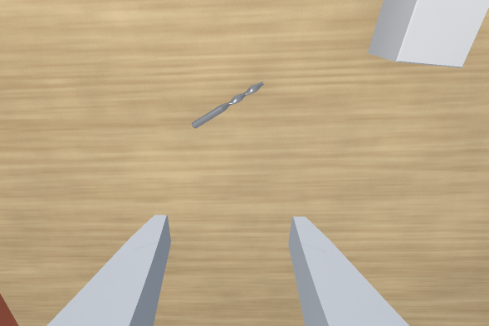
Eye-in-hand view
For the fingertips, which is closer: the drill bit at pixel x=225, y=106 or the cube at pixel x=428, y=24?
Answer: The drill bit.
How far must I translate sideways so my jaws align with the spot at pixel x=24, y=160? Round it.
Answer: 16 cm to the left.
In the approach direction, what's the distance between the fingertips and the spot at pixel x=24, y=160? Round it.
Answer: 11 cm.
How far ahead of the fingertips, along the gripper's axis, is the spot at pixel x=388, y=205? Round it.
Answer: 11 cm.
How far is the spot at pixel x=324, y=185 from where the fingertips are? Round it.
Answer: 14 cm.
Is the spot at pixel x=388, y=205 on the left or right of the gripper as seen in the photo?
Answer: Right.
